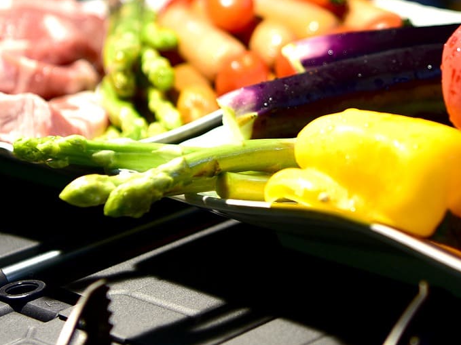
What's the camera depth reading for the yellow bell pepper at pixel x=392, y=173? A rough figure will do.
around 68 centimeters
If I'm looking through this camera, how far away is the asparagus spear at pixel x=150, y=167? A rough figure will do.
around 75 centimeters
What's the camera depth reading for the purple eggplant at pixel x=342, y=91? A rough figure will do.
around 80 centimeters
